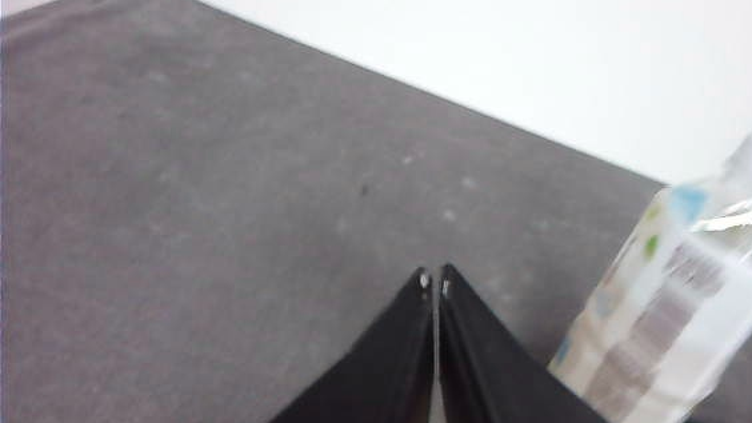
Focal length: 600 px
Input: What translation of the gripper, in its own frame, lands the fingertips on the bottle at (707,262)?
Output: right by 0.105 m, down by 0.057 m, forward by 0.101 m
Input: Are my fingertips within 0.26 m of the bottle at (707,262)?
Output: yep
